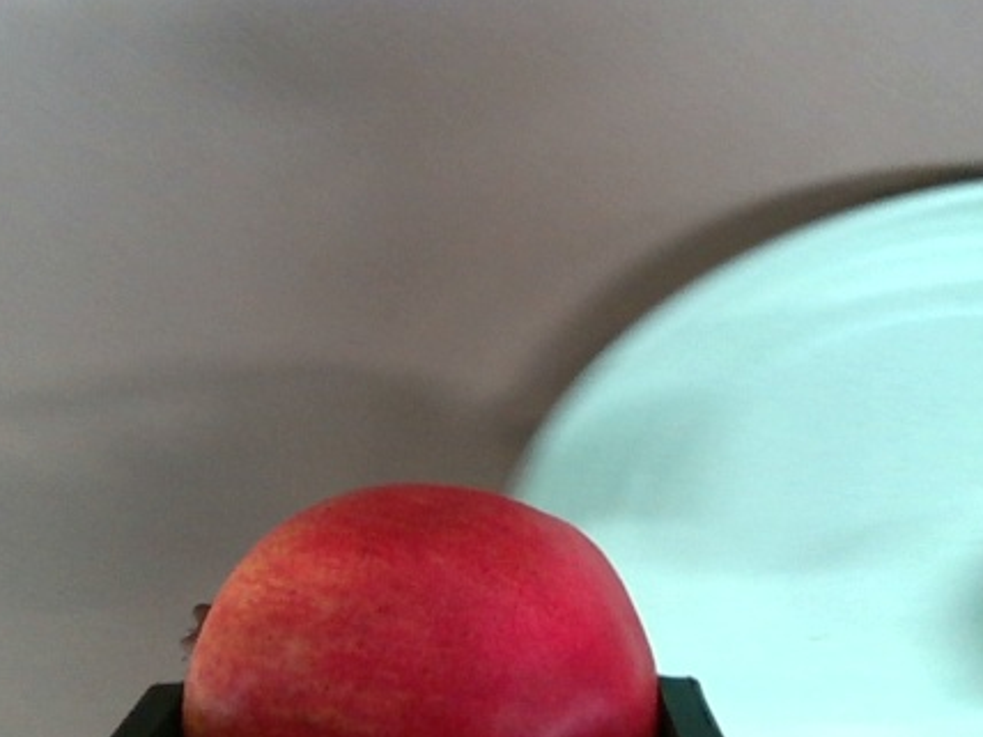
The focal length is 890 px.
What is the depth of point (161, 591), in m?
0.268
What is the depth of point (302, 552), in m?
0.135
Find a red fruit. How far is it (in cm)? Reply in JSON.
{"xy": [419, 717], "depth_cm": 12.1}
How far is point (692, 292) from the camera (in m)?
0.190
